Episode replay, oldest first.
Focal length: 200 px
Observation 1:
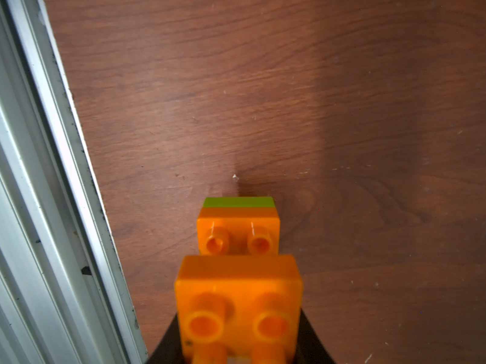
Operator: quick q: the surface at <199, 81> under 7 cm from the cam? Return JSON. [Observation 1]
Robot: {"result": false}
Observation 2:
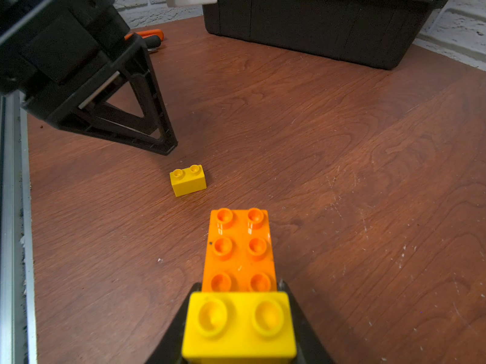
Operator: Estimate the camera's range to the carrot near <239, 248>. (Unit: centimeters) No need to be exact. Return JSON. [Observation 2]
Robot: {"result_cm": 9}
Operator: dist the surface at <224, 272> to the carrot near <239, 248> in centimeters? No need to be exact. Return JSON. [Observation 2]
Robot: {"result_cm": 1}
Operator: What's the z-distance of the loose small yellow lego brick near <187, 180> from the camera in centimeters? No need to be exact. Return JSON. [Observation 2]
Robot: {"result_cm": 19}
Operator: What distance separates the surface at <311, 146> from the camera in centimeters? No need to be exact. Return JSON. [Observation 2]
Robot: {"result_cm": 24}
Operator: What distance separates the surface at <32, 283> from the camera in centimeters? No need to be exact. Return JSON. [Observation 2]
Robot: {"result_cm": 16}
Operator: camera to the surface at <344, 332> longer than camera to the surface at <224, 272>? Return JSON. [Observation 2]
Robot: {"result": true}
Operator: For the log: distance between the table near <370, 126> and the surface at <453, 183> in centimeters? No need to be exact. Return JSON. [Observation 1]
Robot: {"result_cm": 6}
